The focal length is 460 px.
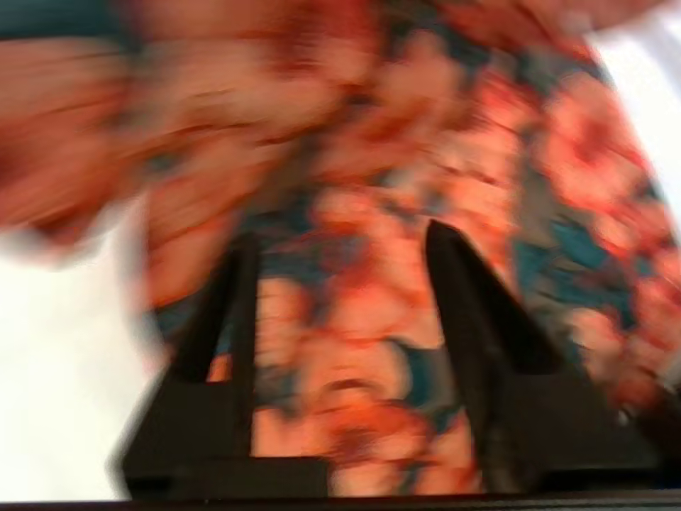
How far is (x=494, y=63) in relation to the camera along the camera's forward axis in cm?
38.4

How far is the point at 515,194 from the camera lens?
1.263ft

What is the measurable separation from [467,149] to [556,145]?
76 mm

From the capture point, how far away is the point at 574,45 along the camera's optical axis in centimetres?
40.2

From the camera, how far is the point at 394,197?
0.367 metres

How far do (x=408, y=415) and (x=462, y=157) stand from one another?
0.674 ft

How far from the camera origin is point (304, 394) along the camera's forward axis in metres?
0.345

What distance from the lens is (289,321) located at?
1.122 feet

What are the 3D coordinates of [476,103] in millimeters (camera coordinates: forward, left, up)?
(380, -107, 121)

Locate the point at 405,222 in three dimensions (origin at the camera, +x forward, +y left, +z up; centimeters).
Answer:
(36.7, -5.0, 2.5)

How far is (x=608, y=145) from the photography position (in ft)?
1.308

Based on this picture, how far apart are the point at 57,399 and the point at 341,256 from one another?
0.249m

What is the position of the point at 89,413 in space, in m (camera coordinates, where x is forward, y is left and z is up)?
(0.342, 0.196, -0.124)

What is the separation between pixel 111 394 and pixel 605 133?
452 mm

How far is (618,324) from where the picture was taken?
0.392 m

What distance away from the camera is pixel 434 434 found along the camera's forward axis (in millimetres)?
350

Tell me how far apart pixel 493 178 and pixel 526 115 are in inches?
2.35

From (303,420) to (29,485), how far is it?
0.219 m
